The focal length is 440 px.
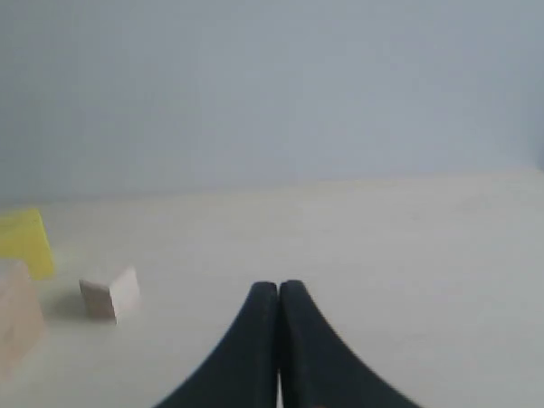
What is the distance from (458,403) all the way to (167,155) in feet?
1.681

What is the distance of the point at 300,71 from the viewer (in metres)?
0.634

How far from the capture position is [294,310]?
0.098m

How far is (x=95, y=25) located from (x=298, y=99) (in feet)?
0.967

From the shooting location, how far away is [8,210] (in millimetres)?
702

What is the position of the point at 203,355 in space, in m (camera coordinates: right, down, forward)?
(-0.062, 0.136, 0.406)

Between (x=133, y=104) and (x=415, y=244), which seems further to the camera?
(x=133, y=104)

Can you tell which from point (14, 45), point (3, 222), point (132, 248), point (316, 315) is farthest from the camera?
point (14, 45)

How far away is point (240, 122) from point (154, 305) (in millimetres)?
312

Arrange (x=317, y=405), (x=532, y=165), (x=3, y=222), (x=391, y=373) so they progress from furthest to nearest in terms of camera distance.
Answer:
(x=532, y=165), (x=3, y=222), (x=391, y=373), (x=317, y=405)

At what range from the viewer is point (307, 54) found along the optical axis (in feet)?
2.046

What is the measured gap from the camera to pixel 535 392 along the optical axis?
35.6 centimetres

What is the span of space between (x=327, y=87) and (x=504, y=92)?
261mm

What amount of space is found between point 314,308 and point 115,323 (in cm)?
39.7

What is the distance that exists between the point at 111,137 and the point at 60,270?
230 mm

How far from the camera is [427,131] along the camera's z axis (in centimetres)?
68.1

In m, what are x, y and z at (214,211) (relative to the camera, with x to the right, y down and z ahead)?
(-0.083, 0.010, 0.648)

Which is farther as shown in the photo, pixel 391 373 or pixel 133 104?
pixel 133 104

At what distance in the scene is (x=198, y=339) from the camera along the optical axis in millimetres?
425

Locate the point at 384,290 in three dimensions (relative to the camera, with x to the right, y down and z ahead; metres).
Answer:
(0.118, 0.091, 0.473)

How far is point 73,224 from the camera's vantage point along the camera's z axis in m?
0.628

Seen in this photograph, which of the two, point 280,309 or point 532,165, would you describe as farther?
point 532,165

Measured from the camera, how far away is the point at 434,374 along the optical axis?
0.376m
